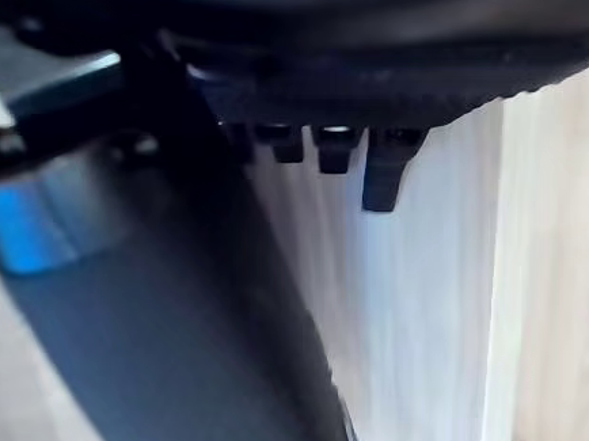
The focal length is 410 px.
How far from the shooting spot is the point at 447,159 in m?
0.133

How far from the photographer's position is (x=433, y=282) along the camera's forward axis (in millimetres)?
155

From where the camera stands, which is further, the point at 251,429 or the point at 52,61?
the point at 251,429

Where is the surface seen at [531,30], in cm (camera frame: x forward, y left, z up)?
(5.7, -3.5, 2.8)

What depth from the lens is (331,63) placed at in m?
0.064

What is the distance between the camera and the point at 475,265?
0.446 feet

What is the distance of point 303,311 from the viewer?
0.074m

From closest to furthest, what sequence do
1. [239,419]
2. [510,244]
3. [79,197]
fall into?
[79,197] → [239,419] → [510,244]

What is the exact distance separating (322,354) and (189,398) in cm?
2.8

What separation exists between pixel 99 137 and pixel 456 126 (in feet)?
0.364

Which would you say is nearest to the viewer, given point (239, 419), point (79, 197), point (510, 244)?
point (79, 197)

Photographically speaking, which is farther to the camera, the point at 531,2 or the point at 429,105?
the point at 429,105

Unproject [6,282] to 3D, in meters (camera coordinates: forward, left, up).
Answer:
(0.054, 0.036, -0.008)

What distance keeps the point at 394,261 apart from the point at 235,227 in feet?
0.421

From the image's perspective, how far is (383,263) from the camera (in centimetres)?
17.7

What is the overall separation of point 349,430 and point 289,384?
3.7 cm

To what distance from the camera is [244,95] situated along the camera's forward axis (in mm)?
75

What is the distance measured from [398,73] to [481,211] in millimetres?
77

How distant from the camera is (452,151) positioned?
0.130 metres

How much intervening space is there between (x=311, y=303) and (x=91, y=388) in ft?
0.349

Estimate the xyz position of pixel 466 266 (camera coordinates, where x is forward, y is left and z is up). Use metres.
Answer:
(0.137, -0.059, -0.016)

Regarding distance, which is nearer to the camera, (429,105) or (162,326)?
(162,326)

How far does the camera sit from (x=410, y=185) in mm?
152
